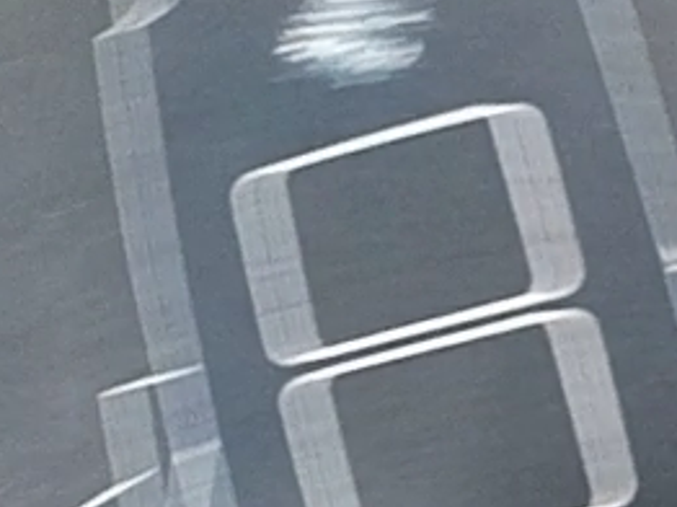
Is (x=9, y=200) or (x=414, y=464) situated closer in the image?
(x=414, y=464)

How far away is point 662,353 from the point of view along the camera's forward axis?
0.427 feet

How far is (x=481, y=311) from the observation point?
0.14 meters

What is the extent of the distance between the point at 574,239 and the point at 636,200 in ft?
0.04

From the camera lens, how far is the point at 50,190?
0.16 metres

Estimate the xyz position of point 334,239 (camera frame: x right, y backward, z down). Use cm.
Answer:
(-0.1, -14.5, -0.2)

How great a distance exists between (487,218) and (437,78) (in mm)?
25

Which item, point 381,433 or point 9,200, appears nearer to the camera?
point 381,433

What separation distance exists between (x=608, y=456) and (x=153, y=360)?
78mm

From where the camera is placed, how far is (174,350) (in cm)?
14.9

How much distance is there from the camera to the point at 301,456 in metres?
0.14

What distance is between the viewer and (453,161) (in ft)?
0.47

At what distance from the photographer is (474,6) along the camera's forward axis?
145 mm

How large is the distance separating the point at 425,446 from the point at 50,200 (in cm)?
8.2

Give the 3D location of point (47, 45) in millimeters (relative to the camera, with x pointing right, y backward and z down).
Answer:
(-58, -164, -41)

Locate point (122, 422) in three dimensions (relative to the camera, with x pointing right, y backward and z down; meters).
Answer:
(-0.038, -0.149, 0.029)

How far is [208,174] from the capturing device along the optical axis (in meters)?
0.15

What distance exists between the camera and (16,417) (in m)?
0.15

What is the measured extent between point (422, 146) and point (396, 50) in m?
0.02

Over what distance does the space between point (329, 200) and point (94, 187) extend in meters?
0.04
